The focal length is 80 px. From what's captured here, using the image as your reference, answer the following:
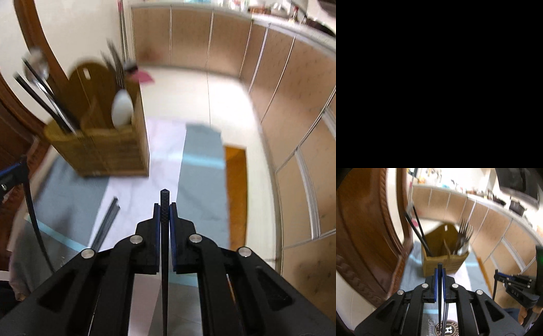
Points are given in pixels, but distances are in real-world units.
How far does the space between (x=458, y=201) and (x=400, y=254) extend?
168.9 cm

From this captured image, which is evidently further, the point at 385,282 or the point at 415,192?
the point at 415,192

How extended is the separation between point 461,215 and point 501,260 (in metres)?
1.410

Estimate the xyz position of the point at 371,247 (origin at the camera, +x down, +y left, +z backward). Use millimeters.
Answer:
(-5, 133, -112)

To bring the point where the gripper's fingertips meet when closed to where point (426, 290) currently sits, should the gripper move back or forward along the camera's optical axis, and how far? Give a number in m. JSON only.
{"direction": "back", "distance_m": 0.059}

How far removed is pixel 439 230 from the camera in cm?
26.3

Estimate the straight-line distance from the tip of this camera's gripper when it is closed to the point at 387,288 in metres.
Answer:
0.145

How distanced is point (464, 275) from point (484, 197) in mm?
1672

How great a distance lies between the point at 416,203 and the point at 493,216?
1468 millimetres

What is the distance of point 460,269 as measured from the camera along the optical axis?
1.156 feet

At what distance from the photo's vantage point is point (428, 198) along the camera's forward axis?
1378mm

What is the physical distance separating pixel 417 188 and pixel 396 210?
2.747 ft

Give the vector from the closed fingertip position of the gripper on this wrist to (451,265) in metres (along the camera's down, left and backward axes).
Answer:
(0.018, -0.041, -0.138)

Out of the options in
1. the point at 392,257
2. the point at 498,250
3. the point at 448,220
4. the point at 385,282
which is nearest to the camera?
the point at 385,282

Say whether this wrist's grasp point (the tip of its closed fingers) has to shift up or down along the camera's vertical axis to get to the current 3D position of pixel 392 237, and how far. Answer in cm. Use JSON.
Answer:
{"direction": "up", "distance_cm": 7.1}

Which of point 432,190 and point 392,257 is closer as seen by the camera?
point 392,257

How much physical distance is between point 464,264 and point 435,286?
32.2 centimetres

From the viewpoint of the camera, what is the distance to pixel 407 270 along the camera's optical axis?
0.294 meters

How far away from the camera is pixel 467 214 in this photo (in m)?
1.382

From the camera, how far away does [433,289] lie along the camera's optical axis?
0.244 feet

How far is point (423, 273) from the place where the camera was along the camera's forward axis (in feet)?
0.993

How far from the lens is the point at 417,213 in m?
1.604

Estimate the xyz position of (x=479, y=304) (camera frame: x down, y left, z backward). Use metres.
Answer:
(0.046, -0.034, -0.049)

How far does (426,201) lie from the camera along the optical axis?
1428 mm

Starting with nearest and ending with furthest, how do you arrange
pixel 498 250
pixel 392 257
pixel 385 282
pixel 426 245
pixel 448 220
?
pixel 385 282, pixel 392 257, pixel 426 245, pixel 498 250, pixel 448 220

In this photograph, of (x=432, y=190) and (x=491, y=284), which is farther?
(x=432, y=190)

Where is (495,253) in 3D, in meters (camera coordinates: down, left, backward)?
(0.035, -0.593, -0.701)
